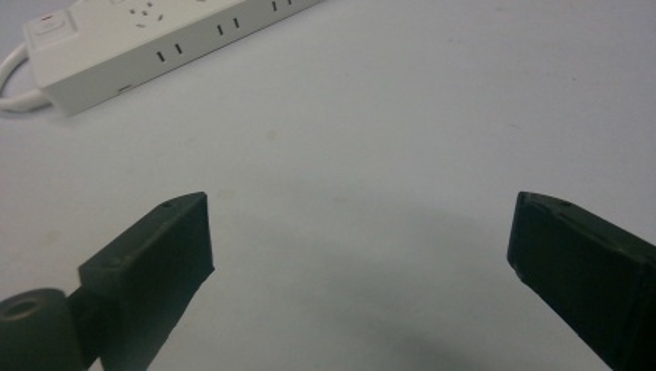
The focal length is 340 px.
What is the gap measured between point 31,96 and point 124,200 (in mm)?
113

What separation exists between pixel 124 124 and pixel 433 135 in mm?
189

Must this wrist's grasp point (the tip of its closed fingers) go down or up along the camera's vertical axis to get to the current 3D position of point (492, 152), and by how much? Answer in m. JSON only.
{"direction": "up", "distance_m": 0.026}

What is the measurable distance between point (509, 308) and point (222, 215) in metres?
0.132

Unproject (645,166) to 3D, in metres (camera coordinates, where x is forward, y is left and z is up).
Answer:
(0.157, -0.151, 0.010)

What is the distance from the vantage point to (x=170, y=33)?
0.722ft

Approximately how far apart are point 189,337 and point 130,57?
180 millimetres

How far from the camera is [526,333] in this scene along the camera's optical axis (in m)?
0.123

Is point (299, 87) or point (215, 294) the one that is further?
point (299, 87)

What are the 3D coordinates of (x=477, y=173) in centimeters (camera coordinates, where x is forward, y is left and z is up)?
(16.4, -7.4, 0.6)

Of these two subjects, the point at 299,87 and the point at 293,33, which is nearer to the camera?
the point at 299,87

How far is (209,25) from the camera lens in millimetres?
230

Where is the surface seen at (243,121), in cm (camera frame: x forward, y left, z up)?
(20.3, 5.0, 3.9)

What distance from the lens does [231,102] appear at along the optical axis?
0.699ft

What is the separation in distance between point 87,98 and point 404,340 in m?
0.236

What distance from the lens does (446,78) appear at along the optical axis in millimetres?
208

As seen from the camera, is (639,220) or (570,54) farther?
(570,54)

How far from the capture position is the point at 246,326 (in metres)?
0.134

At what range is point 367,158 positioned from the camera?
0.177 metres

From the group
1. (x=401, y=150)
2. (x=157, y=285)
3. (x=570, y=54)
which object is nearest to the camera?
(x=157, y=285)

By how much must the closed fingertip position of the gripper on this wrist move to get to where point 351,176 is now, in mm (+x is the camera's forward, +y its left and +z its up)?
(58, -4, 13)

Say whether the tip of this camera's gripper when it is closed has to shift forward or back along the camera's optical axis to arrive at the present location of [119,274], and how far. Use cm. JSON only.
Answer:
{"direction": "back", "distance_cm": 5.3}

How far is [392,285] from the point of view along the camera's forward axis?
0.138 meters

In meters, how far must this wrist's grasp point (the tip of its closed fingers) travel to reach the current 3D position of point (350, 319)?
0.048

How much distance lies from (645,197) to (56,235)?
28.0 cm

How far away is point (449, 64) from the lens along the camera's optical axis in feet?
0.707

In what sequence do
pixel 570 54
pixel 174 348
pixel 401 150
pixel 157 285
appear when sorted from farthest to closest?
pixel 570 54 > pixel 401 150 > pixel 174 348 > pixel 157 285
